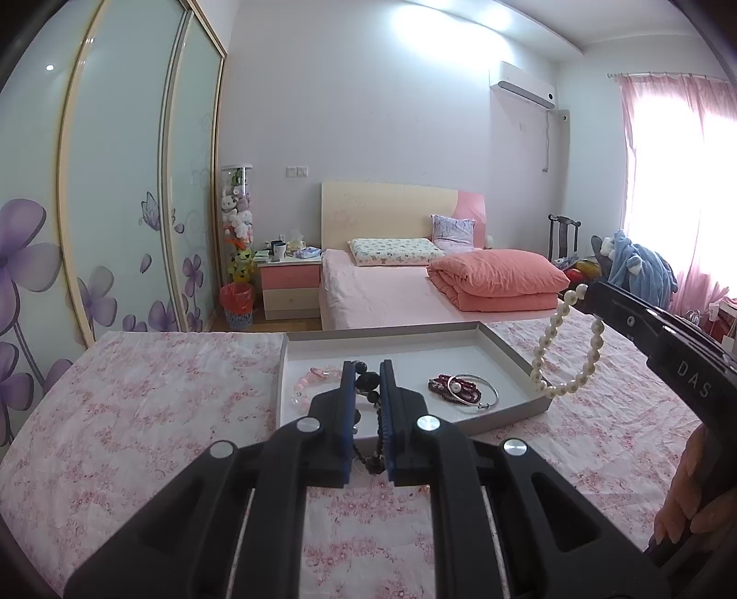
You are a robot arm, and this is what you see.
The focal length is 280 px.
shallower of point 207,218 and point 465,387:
point 465,387
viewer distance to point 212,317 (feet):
6.4
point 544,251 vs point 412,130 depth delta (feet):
2.2
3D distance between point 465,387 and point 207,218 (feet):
7.0
